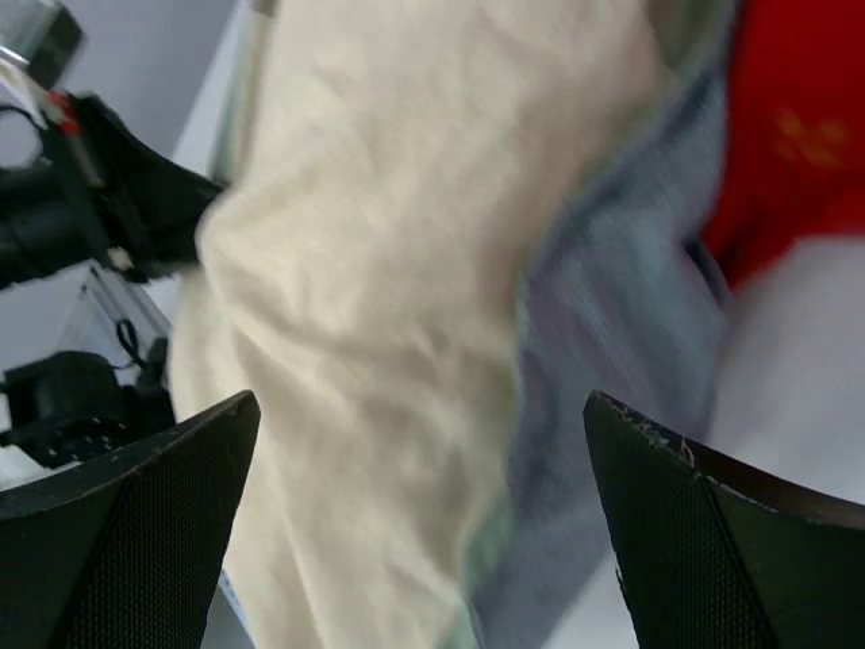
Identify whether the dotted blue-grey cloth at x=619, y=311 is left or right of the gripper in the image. right
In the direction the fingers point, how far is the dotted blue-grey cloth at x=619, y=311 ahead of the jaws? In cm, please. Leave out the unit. 3.0
